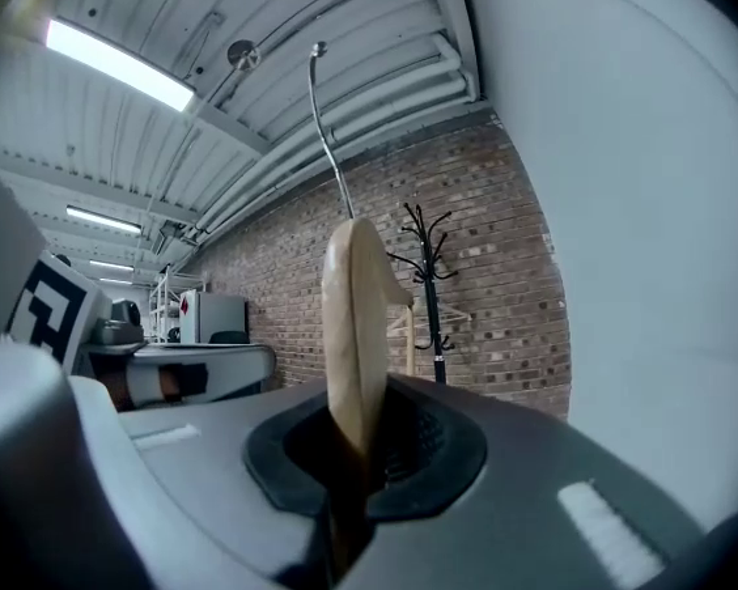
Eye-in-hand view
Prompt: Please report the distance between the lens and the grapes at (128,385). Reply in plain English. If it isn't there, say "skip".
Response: skip

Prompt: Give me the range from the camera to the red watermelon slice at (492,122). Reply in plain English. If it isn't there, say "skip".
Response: skip

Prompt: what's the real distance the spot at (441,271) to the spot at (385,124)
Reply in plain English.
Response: Best guess: 1.07 meters.

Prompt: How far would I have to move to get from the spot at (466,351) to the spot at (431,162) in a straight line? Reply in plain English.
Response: My estimate is 1.17 meters.

